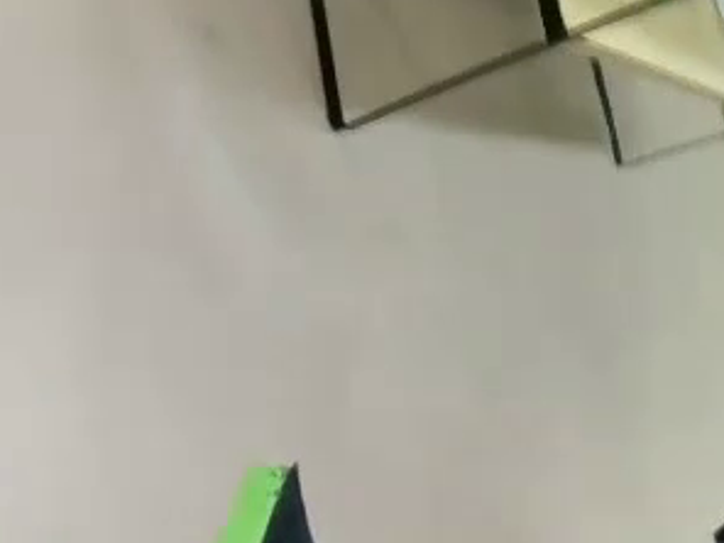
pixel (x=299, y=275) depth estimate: 48cm
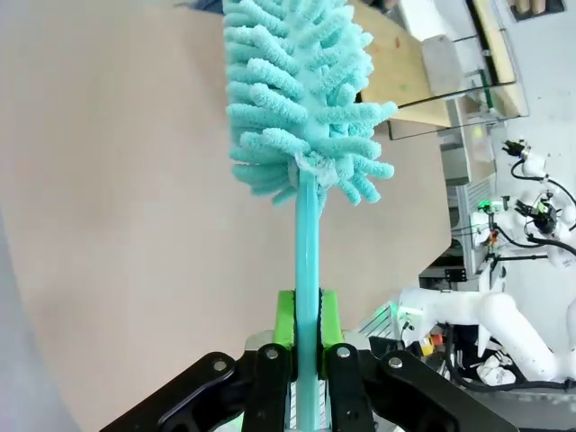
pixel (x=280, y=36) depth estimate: 13cm
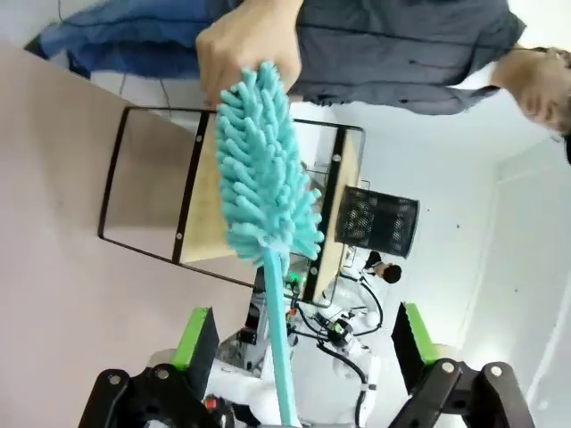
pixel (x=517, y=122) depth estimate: 201cm
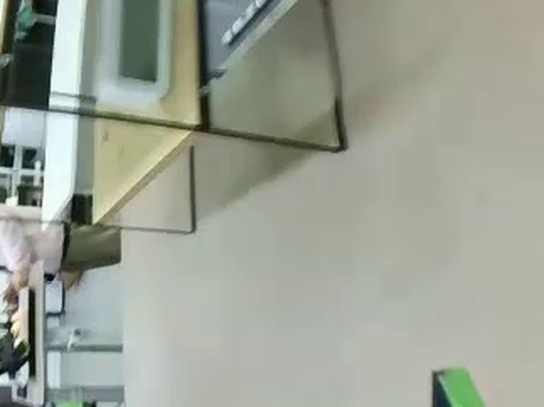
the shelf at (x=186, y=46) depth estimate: 56cm
